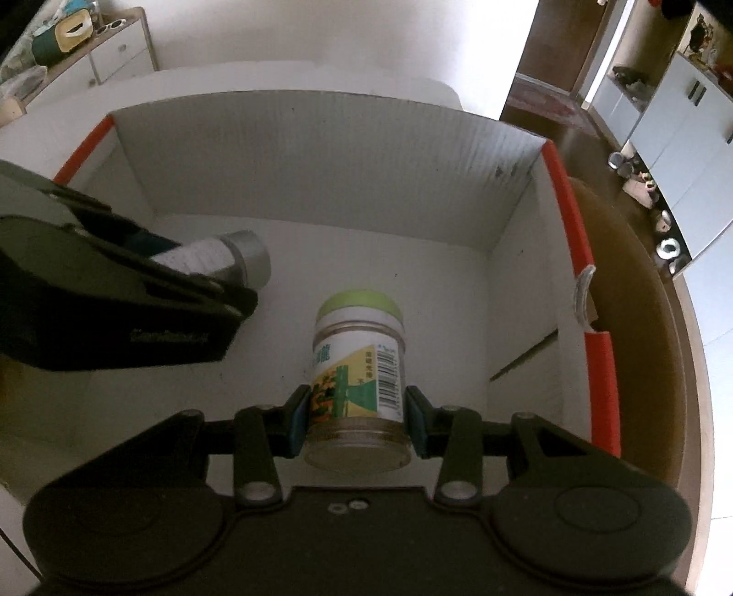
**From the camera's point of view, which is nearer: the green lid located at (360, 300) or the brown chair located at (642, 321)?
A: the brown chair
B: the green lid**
B

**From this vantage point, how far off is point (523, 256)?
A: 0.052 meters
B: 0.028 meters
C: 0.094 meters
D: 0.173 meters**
D

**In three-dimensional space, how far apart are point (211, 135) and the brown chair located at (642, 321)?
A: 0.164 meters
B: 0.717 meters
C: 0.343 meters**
C

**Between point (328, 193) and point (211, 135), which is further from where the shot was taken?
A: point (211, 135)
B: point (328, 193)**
B

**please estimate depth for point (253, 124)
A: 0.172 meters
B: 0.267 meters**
A

